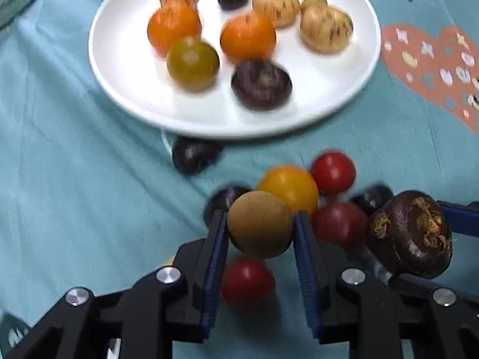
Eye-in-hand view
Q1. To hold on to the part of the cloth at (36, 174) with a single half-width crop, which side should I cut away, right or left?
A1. Right

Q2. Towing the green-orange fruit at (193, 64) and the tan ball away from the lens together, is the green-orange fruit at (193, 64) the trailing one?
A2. No

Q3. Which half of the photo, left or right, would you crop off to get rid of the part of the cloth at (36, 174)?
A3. Left

